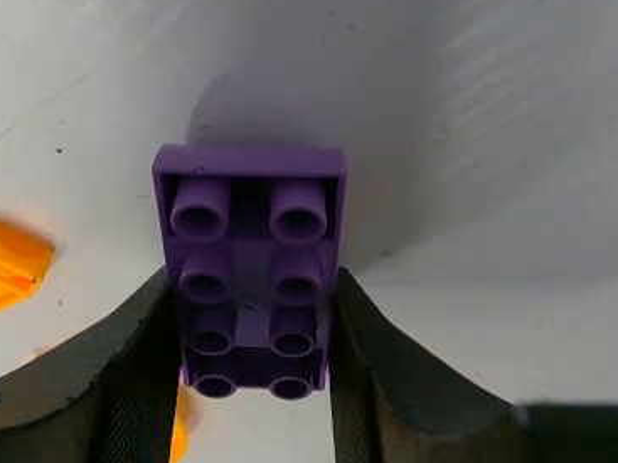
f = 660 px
<question>The spot at pixel column 297, row 108: less than 58 mm from camera?
1) Yes
2) No</question>
<answer>2) No</answer>
<question>What's the depth to the spot at pixel column 138, row 160?
1) 186 mm
2) 65 mm
3) 92 mm
4) 131 mm</question>
<answer>4) 131 mm</answer>
<question>distance from camera to the spot at pixel column 581, row 238?
1) 594 mm
2) 72 mm
3) 294 mm
4) 146 mm</question>
<answer>4) 146 mm</answer>
<question>Which of the spot at pixel column 27, row 460 and the spot at pixel column 64, row 103 is at the greater distance from the camera?
1) the spot at pixel column 64, row 103
2) the spot at pixel column 27, row 460</question>
<answer>1) the spot at pixel column 64, row 103</answer>
<question>Depth of the spot at pixel column 436, row 42 from the viewer?
1) 114 mm
2) 190 mm</question>
<answer>1) 114 mm</answer>
<question>Say how far the spot at pixel column 330, row 282 is from the spot at pixel column 297, row 108.
1) 15 mm
2) 33 mm</question>
<answer>2) 33 mm</answer>
<question>The spot at pixel column 330, row 282 — depth?
1) 56 mm
2) 126 mm
3) 189 mm
4) 84 mm</question>
<answer>2) 126 mm</answer>
